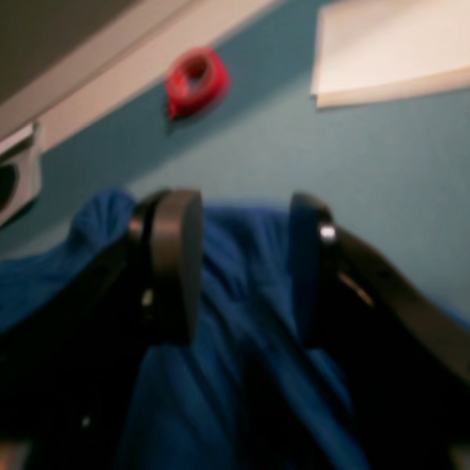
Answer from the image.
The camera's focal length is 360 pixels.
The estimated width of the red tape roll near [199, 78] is 4.5 centimeters.
